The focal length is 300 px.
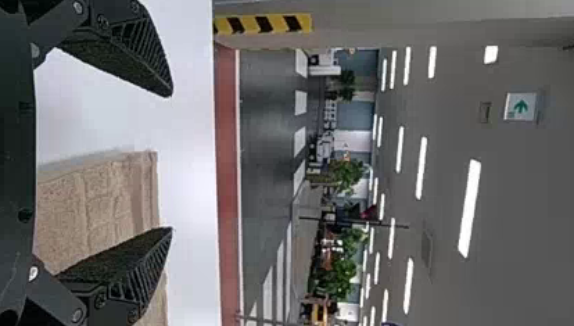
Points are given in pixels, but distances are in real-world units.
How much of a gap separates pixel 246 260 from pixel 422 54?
5766mm

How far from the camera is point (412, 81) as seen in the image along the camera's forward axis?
23.964 ft

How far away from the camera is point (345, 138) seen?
1391.6 centimetres

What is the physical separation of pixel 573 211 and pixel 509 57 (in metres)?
1.72

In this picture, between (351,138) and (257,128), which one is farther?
(351,138)

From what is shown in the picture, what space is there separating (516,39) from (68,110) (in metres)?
2.67

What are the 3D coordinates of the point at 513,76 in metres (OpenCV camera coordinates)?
(2.255, -0.857, 2.950)

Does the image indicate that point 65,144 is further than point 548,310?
No

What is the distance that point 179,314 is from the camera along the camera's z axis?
1.470ft

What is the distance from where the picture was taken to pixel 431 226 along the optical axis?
5278 mm

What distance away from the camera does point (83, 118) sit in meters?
0.28

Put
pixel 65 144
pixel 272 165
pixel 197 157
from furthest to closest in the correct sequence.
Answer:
pixel 272 165, pixel 197 157, pixel 65 144

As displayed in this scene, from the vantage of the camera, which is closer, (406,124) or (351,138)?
(406,124)

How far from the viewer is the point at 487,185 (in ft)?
11.09

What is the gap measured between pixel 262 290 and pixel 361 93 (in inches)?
433.72

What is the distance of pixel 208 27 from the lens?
1.584 feet

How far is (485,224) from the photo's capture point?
335.8 centimetres

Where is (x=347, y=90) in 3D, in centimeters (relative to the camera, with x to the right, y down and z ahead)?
(273.7, -327.9, 1361.0)

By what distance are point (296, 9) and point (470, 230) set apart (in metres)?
3.41

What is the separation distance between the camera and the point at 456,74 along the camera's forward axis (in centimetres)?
447.5

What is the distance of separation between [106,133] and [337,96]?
14014 mm

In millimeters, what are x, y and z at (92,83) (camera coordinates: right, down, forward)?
(-186, -75, 283)

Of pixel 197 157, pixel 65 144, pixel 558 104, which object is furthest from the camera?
pixel 558 104
